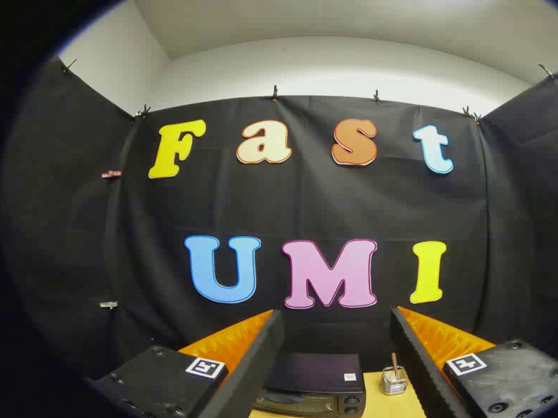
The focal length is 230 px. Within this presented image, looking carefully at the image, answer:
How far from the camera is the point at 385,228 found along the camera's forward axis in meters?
0.810

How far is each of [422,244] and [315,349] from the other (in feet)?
2.140

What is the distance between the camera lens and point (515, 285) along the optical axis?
1.747 feet

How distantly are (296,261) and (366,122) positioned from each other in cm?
73.8

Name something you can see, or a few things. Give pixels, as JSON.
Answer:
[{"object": "small wire basket", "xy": [395, 382]}, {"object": "toaster oven", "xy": [312, 396]}]

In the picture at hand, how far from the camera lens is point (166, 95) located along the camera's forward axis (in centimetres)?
137.3

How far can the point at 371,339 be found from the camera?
0.730m

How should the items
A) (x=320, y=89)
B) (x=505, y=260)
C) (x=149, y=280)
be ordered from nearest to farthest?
(x=505, y=260)
(x=149, y=280)
(x=320, y=89)

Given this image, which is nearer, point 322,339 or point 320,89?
point 322,339

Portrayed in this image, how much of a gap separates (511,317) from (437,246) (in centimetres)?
55.5

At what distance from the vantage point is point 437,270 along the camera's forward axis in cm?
74.0

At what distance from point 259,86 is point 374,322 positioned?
1.536 metres

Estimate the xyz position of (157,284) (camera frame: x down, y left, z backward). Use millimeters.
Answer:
(375, 579, -909)

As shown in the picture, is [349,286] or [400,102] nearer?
[349,286]

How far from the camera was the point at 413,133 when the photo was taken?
86.8cm

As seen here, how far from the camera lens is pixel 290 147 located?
933 millimetres

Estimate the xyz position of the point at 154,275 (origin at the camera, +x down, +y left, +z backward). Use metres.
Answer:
(0.333, 0.595, -0.917)

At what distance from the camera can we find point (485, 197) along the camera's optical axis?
760 millimetres
